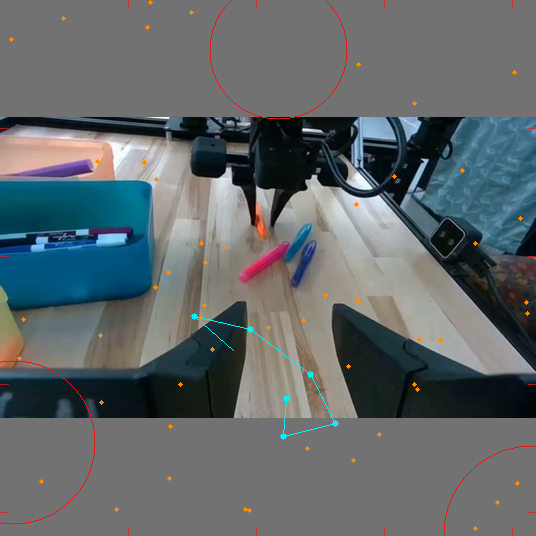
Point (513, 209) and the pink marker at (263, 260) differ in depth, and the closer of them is the pink marker at (263, 260).
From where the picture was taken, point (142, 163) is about 507 millimeters away.
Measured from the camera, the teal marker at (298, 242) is 357 millimeters away.
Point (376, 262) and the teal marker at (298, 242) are 108 millimeters apart.
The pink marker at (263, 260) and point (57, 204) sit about 240 millimeters from each other.
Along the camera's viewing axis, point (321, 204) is 463 millimeters out.
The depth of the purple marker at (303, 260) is 330 millimeters.
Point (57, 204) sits 300 millimeters from the camera.
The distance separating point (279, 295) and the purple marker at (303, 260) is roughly 60 millimeters.
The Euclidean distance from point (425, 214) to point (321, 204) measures 2644 millimeters.
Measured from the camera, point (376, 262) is 358 millimeters away.
